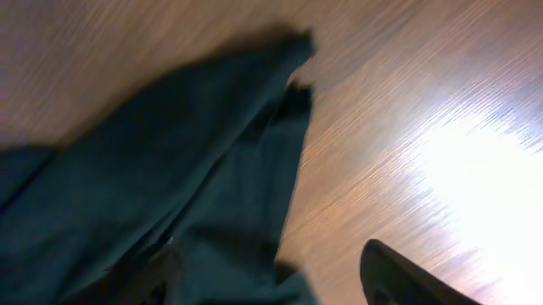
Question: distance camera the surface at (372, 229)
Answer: ~25.7 centimeters

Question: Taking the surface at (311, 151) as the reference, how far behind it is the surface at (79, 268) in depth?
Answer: ~5.6 centimeters

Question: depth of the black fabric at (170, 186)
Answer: ~26.5 centimeters

